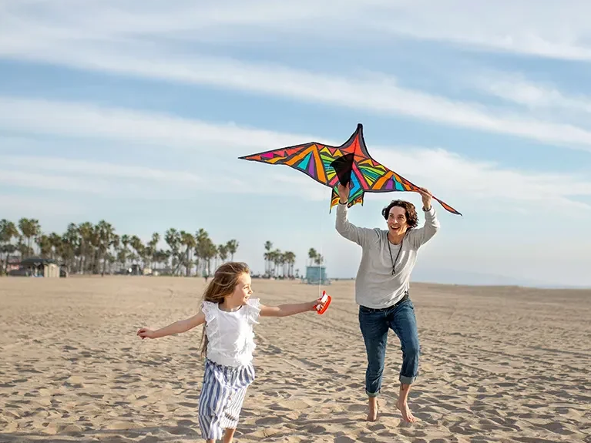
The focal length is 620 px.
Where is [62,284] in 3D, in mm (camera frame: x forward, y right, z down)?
(44554, -16396, 4447)

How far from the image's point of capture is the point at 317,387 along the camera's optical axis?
729cm

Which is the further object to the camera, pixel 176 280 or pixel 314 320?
pixel 176 280

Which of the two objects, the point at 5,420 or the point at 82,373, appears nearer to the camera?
the point at 5,420

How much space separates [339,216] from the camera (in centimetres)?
555

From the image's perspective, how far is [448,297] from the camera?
38.1m

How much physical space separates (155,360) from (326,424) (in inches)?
179

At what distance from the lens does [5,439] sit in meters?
4.85

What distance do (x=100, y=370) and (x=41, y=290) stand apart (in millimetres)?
28314

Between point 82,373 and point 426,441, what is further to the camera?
point 82,373

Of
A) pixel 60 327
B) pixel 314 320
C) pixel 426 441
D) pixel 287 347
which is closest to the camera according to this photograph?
pixel 426 441

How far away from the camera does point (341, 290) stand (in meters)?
52.2

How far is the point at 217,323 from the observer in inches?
172

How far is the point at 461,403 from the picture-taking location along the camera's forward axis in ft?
20.9

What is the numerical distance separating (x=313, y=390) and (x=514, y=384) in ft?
8.35

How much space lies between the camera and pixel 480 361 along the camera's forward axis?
9691 millimetres

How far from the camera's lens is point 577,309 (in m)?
25.8

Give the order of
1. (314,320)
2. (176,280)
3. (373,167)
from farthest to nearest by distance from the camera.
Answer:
(176,280), (314,320), (373,167)

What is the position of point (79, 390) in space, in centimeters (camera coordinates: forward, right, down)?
(687, -234, 183)

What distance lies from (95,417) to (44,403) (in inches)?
33.3

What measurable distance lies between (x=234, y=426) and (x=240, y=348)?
0.53 m

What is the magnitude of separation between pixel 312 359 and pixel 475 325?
874 centimetres

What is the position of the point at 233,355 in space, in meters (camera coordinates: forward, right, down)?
(4.35, -0.43, 0.93)
